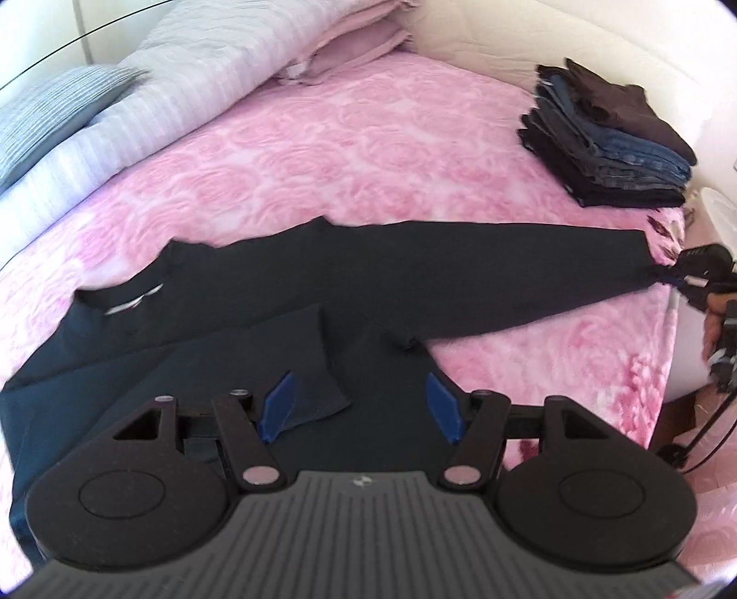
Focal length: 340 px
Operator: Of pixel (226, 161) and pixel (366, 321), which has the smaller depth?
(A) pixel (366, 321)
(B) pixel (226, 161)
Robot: A
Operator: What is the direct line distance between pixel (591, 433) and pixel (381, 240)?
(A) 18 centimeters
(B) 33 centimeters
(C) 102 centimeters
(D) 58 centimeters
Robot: B
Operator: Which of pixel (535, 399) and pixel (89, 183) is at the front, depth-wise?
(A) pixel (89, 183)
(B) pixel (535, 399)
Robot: B
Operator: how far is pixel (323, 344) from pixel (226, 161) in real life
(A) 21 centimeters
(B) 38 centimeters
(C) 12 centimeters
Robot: B
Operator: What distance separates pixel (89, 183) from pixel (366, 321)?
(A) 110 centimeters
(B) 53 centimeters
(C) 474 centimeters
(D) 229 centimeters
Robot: B
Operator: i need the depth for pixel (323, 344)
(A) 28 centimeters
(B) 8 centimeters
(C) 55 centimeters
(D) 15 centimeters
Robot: A
